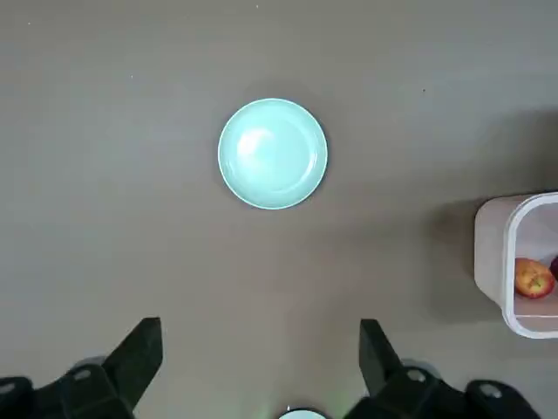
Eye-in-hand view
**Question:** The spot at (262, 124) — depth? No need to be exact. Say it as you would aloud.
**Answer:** Six hundred twenty-five millimetres

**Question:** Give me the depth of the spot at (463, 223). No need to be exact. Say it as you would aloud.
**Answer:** Six hundred sixty-three millimetres

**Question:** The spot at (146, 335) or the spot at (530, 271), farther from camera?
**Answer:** The spot at (530, 271)

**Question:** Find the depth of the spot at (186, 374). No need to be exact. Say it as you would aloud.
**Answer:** Seven hundred twenty-two millimetres

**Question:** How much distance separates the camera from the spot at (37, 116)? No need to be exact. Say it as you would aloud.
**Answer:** Six hundred thirty-three millimetres

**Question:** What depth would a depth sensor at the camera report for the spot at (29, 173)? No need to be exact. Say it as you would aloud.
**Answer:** Six hundred fifty-one millimetres

